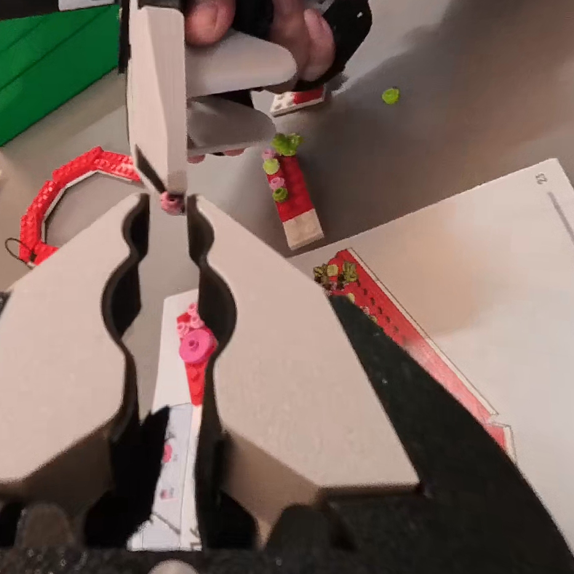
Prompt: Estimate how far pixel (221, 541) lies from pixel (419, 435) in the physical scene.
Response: approx. 4.8 inches

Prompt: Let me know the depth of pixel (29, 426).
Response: approx. 2.6 inches

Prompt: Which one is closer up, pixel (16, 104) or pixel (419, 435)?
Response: pixel (419, 435)

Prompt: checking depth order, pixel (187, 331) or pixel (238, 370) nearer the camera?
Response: pixel (238, 370)

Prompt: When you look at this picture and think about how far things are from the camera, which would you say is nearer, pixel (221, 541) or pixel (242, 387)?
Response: pixel (242, 387)

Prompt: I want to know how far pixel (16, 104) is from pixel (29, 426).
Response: approx. 19.8 inches

